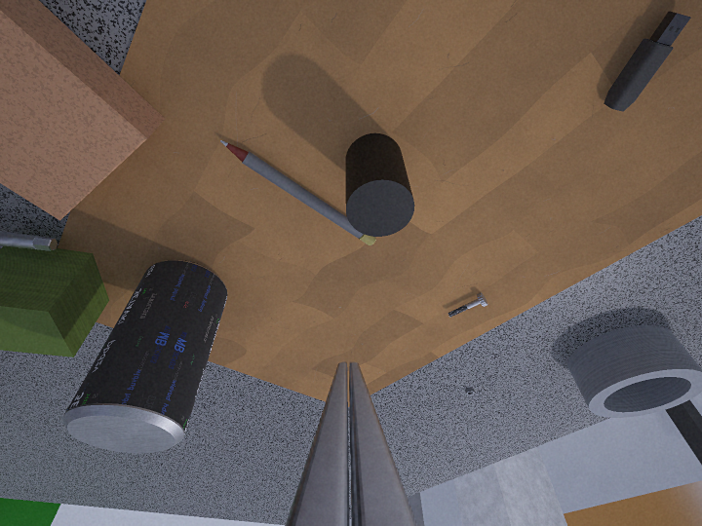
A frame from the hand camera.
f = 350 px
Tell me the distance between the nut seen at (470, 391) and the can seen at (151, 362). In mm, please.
358 mm
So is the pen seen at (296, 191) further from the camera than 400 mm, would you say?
Nope
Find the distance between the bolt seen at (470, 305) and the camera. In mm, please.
310 mm
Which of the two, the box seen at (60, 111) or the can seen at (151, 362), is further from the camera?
The can
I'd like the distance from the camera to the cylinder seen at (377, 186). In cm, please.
17.3 cm
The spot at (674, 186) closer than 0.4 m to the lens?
Yep
